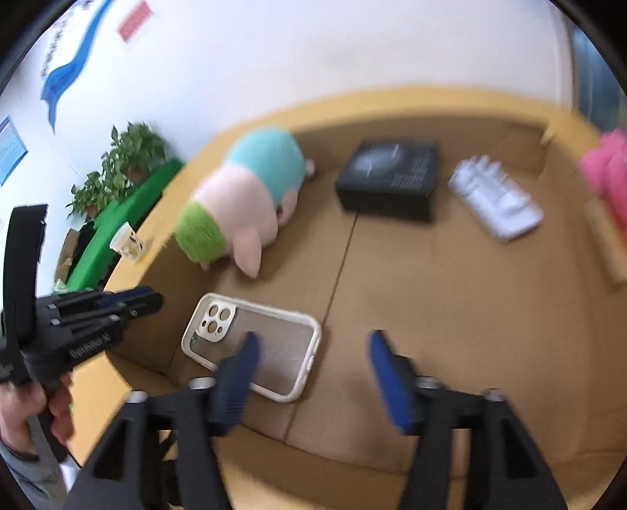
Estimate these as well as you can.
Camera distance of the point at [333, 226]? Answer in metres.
The depth is 0.264 m.
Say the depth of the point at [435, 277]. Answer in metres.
0.188 m.
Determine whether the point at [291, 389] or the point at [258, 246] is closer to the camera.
Should be the point at [291, 389].
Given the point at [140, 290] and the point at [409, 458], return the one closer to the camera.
the point at [409, 458]
